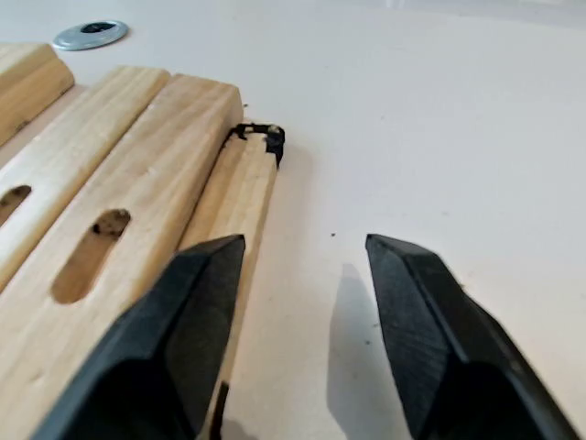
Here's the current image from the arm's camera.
**Question:** How far from the camera would you say the surface at <222, 199> is? Roughly is fine. Reply in plain English.
**Answer:** It's 115 millimeters away.

**Question:** Between the spot at <249, 188> and the surface at <357, 319>, what's closest to the camera? Reply in plain English.
**Answer:** The surface at <357, 319>.

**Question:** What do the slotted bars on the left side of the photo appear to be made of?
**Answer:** They appear to be made of pale wood.

**Question:** how far the spot at <249, 188> from the surface at <357, 319>
Roughly is fine. Reply in plain English.
**Answer:** Approximately 69 millimeters.

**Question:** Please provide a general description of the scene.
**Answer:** Several pale wooden pieces, some with elongated slots, lie side by side on the left of a whitish surface. Two dark gripper fingers extend into view from the bottom, and a round, greyish, washer-like item lies near the top left. A black mark or piece of material is visible at the end of the rightmost strip.

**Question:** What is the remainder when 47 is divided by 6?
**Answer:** The remainder is 5.

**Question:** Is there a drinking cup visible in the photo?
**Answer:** No, there is not.

